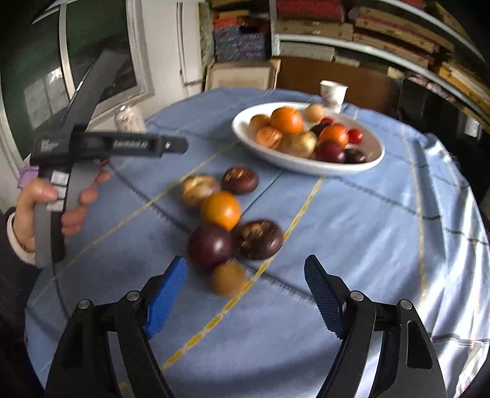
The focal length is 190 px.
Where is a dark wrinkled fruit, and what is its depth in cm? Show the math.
Location: (239, 180)
Edges: (223, 174), (257, 186)
Apparent size = √((257 − 223)² + (186 − 174)²) = 36 px
True size ≈ 4.0 cm
Depth = focal length × true size / apparent size = 190 × 4.0 / 36 = 21.1 cm
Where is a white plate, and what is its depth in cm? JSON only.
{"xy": [371, 145], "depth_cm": 25.7}
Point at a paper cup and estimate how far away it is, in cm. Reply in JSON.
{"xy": [332, 91], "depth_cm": 37.8}
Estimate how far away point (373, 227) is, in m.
0.176
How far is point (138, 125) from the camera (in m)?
0.331
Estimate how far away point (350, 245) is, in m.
0.164
